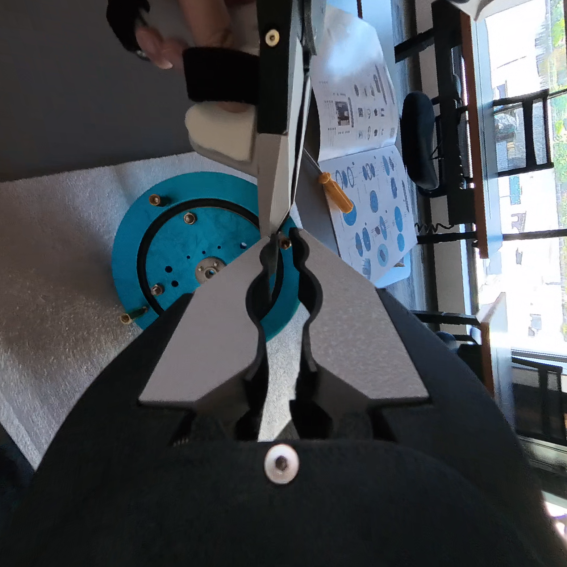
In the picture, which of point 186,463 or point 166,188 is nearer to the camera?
point 186,463

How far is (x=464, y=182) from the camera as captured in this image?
124.3cm

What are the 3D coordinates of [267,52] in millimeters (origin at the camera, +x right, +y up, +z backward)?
(-7, 97, -115)

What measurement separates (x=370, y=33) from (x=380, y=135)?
0.566 feet

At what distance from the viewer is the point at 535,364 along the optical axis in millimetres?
1863

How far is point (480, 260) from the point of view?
306.1 centimetres

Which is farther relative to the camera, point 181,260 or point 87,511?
point 181,260

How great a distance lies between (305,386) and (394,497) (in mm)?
32

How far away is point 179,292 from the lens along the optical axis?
18.6cm

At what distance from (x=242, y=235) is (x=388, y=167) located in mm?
451

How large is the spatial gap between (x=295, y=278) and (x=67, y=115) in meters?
0.170

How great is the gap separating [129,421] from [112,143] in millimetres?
194

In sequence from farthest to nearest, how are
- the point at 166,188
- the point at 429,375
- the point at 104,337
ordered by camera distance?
1. the point at 104,337
2. the point at 166,188
3. the point at 429,375

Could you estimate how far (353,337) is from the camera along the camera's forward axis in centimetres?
8.0

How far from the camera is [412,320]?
85 mm

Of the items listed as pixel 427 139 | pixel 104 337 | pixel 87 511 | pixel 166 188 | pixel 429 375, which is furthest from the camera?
pixel 427 139

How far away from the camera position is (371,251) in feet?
1.574

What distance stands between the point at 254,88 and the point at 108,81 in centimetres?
12.4

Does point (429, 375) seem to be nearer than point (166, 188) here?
Yes

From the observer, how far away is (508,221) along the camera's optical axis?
2831mm

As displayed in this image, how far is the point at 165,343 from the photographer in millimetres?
79

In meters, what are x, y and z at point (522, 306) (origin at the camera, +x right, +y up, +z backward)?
(2.391, -0.216, -2.914)

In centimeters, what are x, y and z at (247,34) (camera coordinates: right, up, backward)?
(-1.8, 12.5, -13.7)
